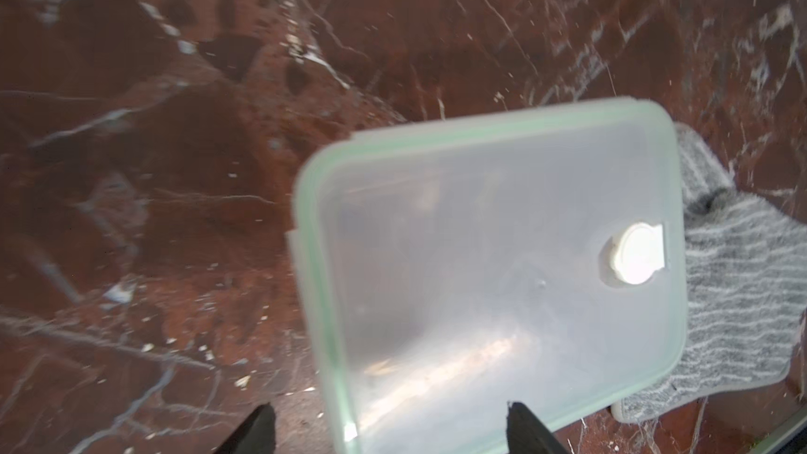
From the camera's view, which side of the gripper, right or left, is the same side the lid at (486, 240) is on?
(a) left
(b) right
(b)
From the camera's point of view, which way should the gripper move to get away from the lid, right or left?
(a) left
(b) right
(a)
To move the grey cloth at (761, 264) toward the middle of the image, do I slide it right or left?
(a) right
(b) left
(b)
